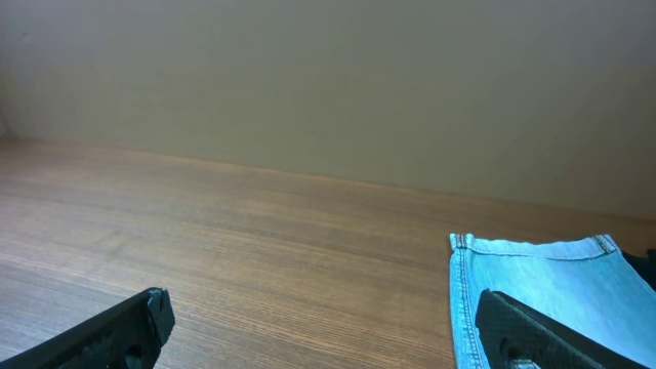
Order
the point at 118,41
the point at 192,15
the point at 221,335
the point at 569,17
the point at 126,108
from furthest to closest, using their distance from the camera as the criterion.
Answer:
1. the point at 126,108
2. the point at 118,41
3. the point at 192,15
4. the point at 569,17
5. the point at 221,335

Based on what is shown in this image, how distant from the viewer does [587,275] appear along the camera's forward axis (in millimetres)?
378

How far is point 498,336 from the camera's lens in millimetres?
85

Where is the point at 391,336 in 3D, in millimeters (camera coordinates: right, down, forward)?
(63, 146, 315)

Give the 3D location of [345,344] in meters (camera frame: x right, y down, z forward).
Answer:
(0.019, 0.149, 0.306)

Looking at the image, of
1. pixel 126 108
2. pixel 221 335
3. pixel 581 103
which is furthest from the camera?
pixel 126 108

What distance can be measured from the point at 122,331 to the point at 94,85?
81.0 centimetres

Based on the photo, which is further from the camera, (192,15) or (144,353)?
(192,15)

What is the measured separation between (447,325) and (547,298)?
11.6cm

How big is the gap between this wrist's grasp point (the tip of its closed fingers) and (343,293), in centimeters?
28.6

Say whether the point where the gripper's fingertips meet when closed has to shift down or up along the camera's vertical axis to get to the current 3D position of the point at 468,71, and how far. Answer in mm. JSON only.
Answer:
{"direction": "up", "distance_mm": 206}

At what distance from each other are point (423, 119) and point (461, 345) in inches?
14.19

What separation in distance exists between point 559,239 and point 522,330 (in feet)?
1.63

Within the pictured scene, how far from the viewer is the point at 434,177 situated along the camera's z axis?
0.59 meters

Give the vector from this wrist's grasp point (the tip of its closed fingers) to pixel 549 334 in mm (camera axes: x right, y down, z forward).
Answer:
(46, -4, -28)

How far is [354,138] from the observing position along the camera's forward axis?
0.60 meters

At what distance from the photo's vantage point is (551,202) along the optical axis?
0.56 metres

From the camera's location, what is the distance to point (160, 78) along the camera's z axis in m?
0.65

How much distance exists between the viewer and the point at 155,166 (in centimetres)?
68.2

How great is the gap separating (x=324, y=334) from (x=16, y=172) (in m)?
0.69

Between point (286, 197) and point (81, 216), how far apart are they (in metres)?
0.31

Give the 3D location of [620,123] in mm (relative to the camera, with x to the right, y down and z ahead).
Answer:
(433, -88, 483)

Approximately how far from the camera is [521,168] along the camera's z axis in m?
0.55

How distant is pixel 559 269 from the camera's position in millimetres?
393

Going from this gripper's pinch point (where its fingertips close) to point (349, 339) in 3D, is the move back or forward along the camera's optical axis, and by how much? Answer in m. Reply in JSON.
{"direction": "forward", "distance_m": 0.216}

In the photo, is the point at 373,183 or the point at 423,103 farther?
the point at 373,183

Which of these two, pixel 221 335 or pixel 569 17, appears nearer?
pixel 221 335
